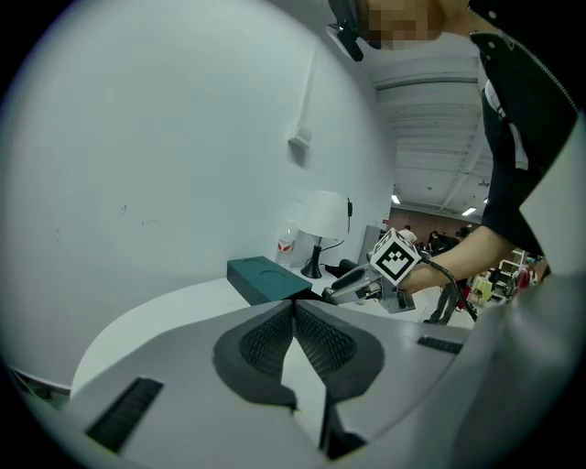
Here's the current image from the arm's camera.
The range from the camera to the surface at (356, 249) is 1137 mm.
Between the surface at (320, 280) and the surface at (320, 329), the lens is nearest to the surface at (320, 329).
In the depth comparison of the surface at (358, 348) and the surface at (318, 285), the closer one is the surface at (358, 348).
